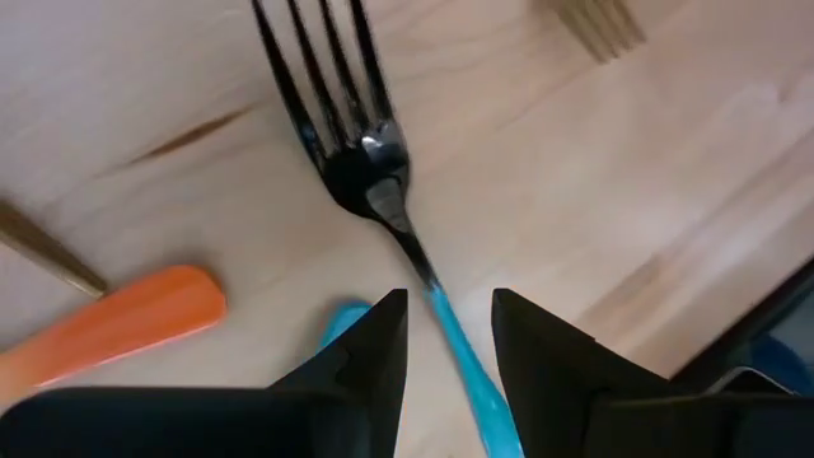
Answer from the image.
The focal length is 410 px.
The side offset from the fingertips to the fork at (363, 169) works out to 2 cm to the left.
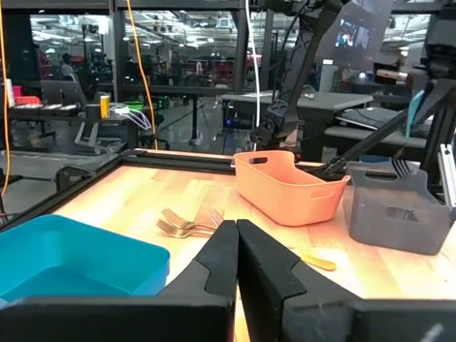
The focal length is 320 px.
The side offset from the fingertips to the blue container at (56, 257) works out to 20 cm to the left.
